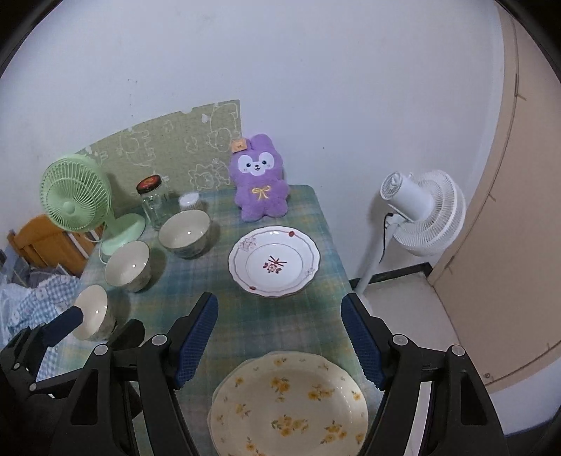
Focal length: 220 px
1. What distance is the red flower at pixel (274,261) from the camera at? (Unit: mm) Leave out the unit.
442
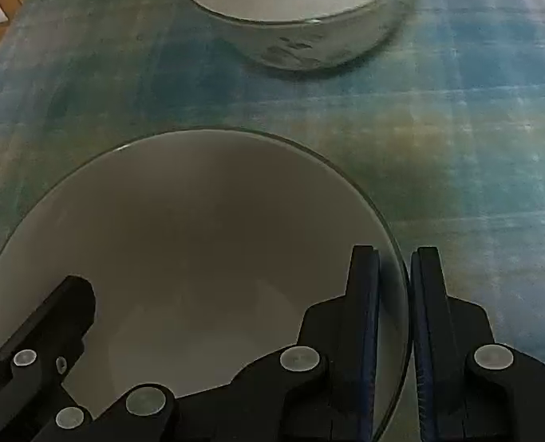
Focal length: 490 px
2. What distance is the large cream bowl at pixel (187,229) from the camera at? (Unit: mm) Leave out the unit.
172
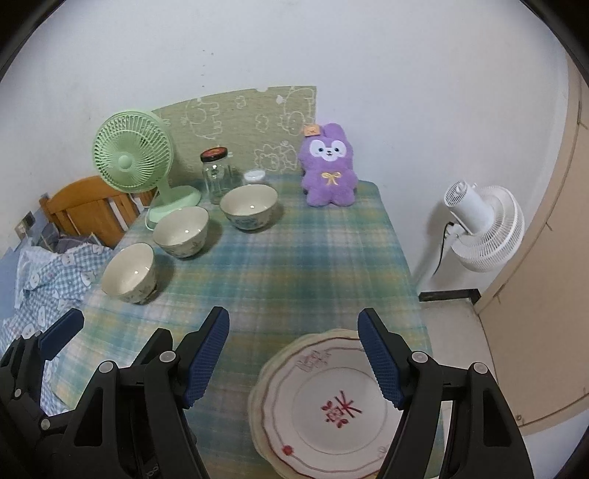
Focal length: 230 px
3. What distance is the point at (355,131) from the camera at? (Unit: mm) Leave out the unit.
548
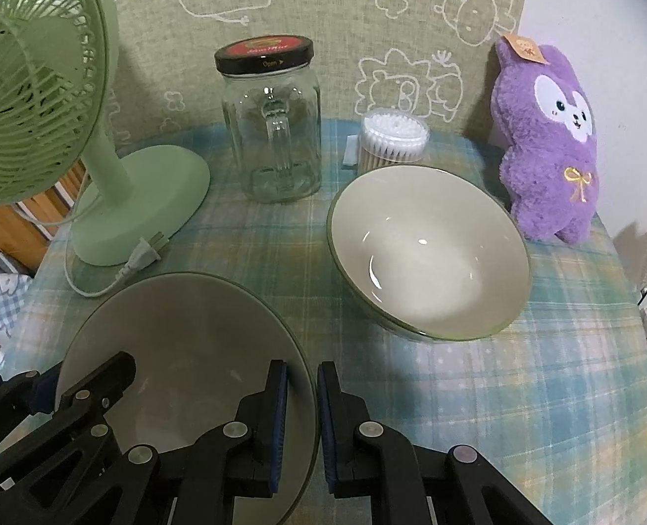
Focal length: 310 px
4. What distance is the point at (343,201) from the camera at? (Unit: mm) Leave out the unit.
179
